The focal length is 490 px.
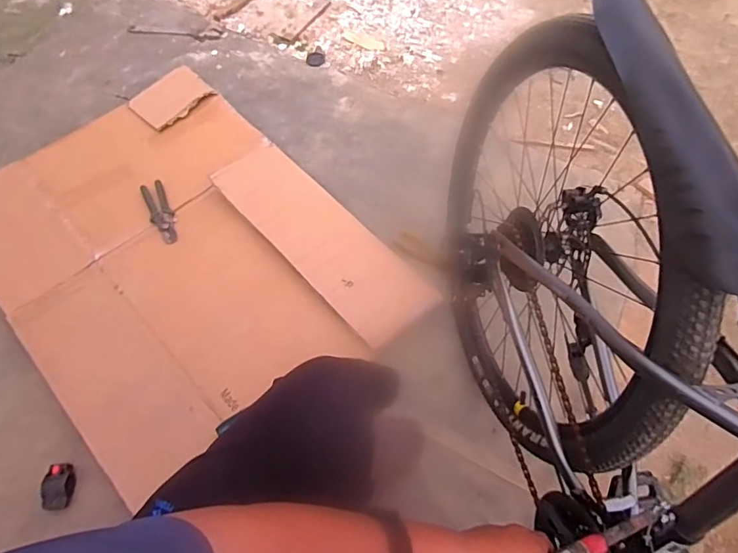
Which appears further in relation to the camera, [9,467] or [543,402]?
[9,467]

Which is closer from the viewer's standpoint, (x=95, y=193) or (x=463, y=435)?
(x=463, y=435)

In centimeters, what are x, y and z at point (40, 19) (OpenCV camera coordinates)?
(-100.0, -78.3, 144.5)

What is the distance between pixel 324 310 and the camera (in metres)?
1.006

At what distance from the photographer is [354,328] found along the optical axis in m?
0.989

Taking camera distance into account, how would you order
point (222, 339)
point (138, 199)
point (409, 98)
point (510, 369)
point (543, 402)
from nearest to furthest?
point (543, 402) → point (510, 369) → point (222, 339) → point (138, 199) → point (409, 98)

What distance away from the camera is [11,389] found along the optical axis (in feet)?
3.066

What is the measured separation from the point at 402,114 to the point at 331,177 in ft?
0.953

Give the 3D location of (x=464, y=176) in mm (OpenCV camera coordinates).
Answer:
(193, -203, 983)

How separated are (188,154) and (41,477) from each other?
0.746 m

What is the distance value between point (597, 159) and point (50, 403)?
1360 mm

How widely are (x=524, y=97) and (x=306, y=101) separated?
0.619m

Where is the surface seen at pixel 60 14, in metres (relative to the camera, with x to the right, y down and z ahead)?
(-0.951, -0.808, 1.462)

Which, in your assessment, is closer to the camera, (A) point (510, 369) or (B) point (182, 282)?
(A) point (510, 369)

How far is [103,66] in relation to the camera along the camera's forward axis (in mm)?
1359

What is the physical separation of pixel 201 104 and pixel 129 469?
87.6cm

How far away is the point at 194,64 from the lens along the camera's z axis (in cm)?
136.5

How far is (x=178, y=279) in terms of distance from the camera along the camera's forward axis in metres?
1.045

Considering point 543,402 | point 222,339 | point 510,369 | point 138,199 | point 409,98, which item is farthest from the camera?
point 409,98

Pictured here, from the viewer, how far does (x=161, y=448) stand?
34.44 inches

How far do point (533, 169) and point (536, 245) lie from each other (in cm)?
75.5

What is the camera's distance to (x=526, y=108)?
1384 mm

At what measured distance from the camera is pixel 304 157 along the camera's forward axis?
1.231 m
